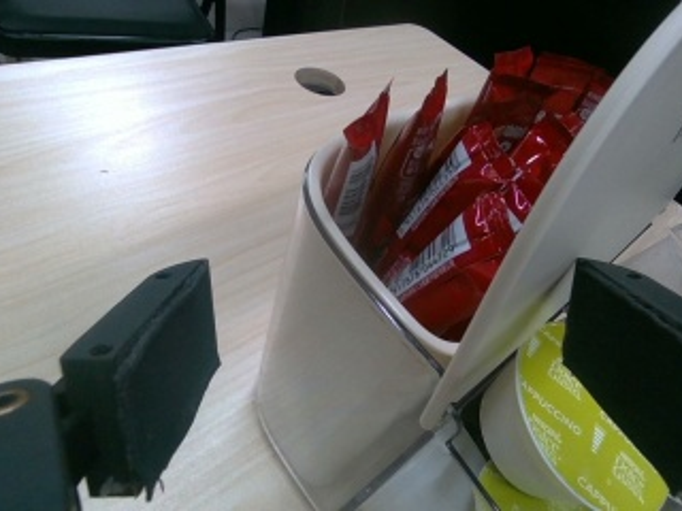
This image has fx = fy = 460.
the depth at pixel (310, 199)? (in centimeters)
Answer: Pixel (310, 199) sits about 12.3 centimeters away.
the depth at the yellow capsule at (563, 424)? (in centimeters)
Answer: The yellow capsule at (563, 424) sits about 12.0 centimeters away.
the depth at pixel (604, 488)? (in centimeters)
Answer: Pixel (604, 488) sits about 11.4 centimeters away.
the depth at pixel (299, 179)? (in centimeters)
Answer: Pixel (299, 179) sits about 33.6 centimeters away.
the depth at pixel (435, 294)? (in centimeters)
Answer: Pixel (435, 294) sits about 12.3 centimeters away.
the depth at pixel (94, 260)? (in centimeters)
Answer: Pixel (94, 260) sits about 24.8 centimeters away.
